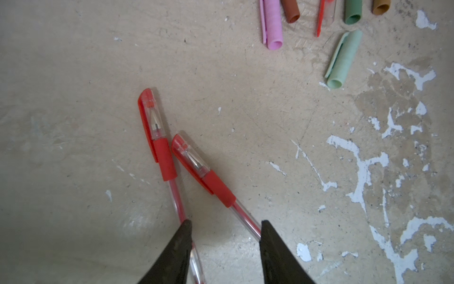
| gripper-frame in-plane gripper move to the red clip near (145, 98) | Left: 5.9 cm / up: 6.1 cm |
